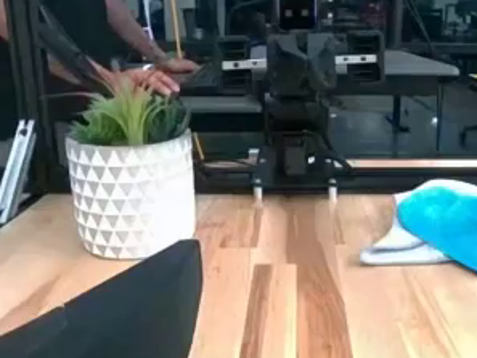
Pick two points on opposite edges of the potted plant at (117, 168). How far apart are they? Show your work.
Actual size ≈ 11.9 cm
Edges: (69, 172), (191, 163)
Size in pixels = √((191 − 69)² + (172 − 163)²) = 122 px
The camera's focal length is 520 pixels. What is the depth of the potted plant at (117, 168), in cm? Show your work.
Distance from the camera = focal length × actual size ÷ size in pixels = 520 × 11.9 ÷ 122 = 50.7 cm
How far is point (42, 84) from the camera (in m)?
0.68
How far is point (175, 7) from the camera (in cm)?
297.0
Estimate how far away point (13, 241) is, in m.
0.58
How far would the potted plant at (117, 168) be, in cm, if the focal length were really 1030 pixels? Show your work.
Distance from the camera = focal length × actual size ÷ size in pixels = 1030 × 11.9 ÷ 122 = 100.5 cm
